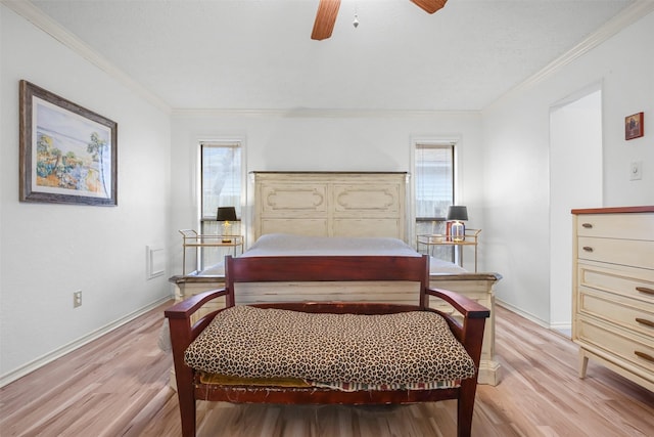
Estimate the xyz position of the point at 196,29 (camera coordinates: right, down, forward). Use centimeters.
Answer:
(-102, -148, 218)

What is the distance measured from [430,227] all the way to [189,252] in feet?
11.0

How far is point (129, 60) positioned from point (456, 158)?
3.96 meters

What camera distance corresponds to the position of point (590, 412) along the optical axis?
153cm

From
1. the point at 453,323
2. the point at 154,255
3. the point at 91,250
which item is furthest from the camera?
the point at 154,255

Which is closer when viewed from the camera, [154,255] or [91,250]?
[91,250]

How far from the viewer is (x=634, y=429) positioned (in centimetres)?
141

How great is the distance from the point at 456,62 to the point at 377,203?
1.71 meters

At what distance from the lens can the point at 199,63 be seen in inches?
105

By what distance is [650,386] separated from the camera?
1.45 metres

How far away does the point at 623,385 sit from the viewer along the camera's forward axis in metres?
1.78

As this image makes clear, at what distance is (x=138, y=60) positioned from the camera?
2635 mm

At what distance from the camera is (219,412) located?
5.08 feet

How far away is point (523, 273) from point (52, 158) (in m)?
4.54

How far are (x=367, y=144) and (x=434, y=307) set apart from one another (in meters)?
2.58

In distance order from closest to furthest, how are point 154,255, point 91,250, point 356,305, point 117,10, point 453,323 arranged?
1. point 453,323
2. point 356,305
3. point 117,10
4. point 91,250
5. point 154,255

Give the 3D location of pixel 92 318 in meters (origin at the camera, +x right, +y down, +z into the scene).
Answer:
(-2.09, 0.89, 2.48)

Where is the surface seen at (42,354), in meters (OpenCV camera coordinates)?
(-2.07, 0.99, 2.03)

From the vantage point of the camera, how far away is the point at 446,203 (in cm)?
397

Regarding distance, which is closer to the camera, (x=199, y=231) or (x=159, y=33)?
(x=159, y=33)

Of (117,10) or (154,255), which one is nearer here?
(117,10)

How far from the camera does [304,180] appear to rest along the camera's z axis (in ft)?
11.9

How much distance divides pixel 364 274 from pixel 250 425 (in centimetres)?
98
